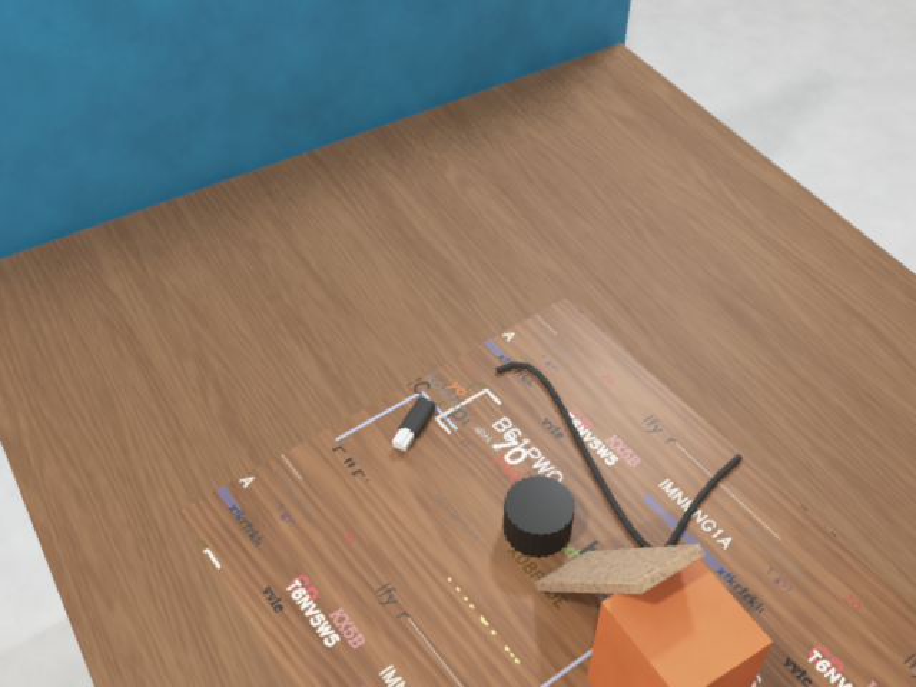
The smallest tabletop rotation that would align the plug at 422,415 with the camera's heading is 26°.
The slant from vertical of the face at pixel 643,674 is 0°.
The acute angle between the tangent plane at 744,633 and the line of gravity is 90°.
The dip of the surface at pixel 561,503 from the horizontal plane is 0°.
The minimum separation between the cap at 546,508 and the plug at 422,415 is 97 mm.
